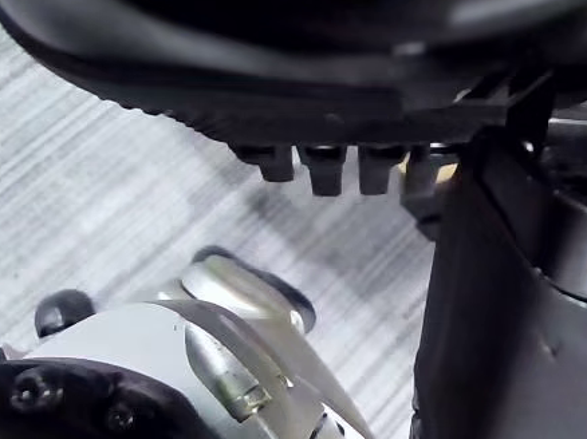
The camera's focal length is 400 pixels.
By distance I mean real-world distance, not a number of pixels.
> Can you measure the spot at pixel 392,398 to the spot at pixel 252,244?
Roughly 337 millimetres.
> Estimate depth: the spot at pixel 392,398.
Looks like 620 millimetres.
> At what distance from the camera does the spot at pixel 75,162 appear?
I'd say 616 millimetres.
> The spot at pixel 457,14 — depth?
41 millimetres.
